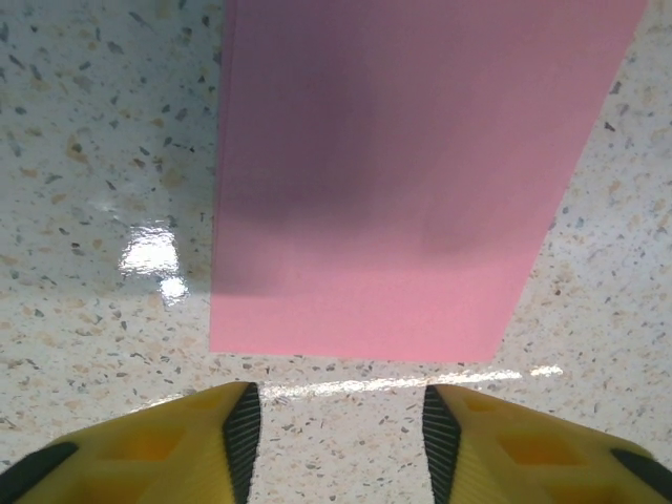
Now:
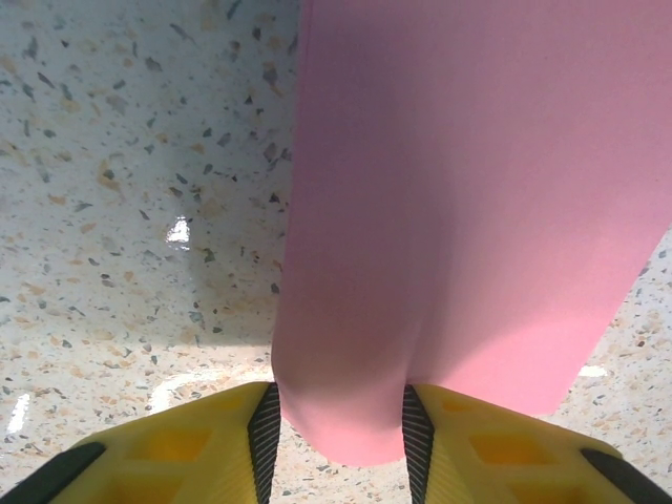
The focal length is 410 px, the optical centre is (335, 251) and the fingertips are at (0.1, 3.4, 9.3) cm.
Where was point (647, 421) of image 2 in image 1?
[571, 365]
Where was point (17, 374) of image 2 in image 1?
out of view
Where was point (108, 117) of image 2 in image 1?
[75, 95]
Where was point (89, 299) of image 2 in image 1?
[60, 268]
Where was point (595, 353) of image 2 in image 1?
[521, 303]
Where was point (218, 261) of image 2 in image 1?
[181, 227]
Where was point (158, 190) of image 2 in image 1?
[123, 162]
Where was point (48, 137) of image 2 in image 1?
[20, 113]
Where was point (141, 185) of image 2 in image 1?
[107, 157]
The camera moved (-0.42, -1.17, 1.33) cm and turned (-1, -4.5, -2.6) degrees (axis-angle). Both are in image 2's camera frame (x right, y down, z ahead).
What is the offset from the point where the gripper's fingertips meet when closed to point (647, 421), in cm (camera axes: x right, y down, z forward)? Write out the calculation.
Match in image 1: (571, 365)
Lens distortion: small
With the camera's turn undone = (571, 365) rotated by (1, 4.5, 2.6) degrees = (609, 375)
Shift in y = 375 - 421 = -46 px
Pixels from centre = 375 - 251 = 124 px
Depth = (focal length * move down - pixels from centre * move ahead) / shift = (410 * (-1.17) - 124 * 1.33) / (-46) = (-479.7 - 164.92) / (-46) = -644.62 / (-46) = 14.0 cm
Right of the camera ≈ 10.8 cm
Down from the camera ≈ 5.9 cm
From the fingertips = (right, down, depth) - fingertips = (10.8, 5.9, 14.0) - (0.1, 3.4, 9.3) = (10.7, 2.5, 4.7) cm
Would the fingertips close on that exact spot? no
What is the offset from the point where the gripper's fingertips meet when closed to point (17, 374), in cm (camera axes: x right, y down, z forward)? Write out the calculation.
Match in image 1: out of view, so can't triangulate
Depth by eye ≈ 10.3 cm
Right of the camera = (x - centre x) * depth / focal length = (17 - 335) * 10.3 / 410 = -8.0 cm
Down from the camera = (y - centre y) * depth / focal length = (374 - 251) * 10.3 / 410 = 3.1 cm
From the fingertips = (right, down, depth) - fingertips = (-8.0, 3.1, 10.3) - (0.1, 3.4, 9.3) = (-8.1, -0.3, 1.0) cm
Would the fingertips close on that exact spot? no
